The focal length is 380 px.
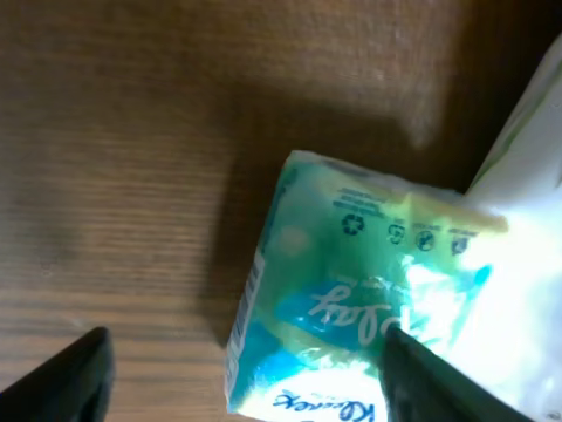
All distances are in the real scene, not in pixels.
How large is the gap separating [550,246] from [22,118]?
0.439ft

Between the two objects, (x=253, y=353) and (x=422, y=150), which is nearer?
(x=253, y=353)

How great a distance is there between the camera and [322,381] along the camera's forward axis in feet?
0.302

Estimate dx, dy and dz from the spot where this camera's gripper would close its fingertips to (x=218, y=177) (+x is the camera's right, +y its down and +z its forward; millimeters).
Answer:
(-8, -44, 10)

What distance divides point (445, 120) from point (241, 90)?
57 mm

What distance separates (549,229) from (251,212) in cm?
7.4

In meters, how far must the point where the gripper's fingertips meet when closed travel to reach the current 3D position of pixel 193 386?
0.052

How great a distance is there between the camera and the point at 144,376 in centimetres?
12.7

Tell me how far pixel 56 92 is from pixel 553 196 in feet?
0.397

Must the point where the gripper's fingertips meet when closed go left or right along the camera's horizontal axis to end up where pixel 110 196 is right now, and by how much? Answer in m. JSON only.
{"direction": "left", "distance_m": 0.037}

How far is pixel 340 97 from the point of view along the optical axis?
0.336ft

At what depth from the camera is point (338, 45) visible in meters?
0.097

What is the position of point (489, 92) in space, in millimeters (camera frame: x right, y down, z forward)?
(57, -32, 109)

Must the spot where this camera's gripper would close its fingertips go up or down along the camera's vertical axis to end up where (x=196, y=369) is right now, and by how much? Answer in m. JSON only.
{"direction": "down", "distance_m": 0.021}

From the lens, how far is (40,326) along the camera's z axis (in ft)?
0.371

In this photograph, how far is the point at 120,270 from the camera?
0.362 ft

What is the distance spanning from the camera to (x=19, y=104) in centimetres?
8.8

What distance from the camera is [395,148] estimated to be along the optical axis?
111 millimetres

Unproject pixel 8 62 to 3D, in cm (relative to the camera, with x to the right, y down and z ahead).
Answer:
(-6.5, -3.6, 8.4)

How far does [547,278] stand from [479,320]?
0.76 inches

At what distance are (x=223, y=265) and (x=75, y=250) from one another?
0.044m

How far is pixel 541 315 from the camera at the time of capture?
104mm

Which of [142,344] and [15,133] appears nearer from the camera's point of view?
[15,133]

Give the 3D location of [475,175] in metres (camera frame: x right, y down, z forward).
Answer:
(0.057, -0.011, 0.118)
